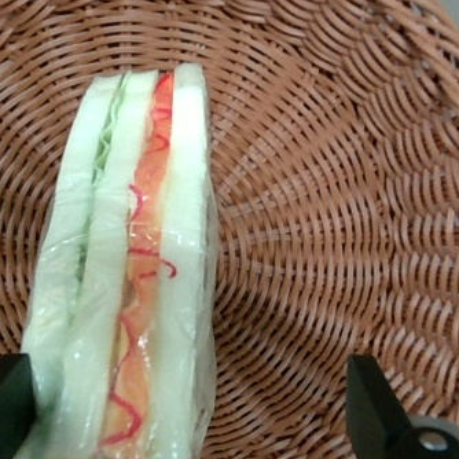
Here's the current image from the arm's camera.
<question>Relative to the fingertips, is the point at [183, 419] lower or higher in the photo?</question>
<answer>lower</answer>
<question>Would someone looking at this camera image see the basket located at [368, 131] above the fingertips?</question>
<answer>yes</answer>
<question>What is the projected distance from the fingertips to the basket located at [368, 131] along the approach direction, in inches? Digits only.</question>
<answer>3.5</answer>
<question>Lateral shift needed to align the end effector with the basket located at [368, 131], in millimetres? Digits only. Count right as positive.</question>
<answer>73</answer>
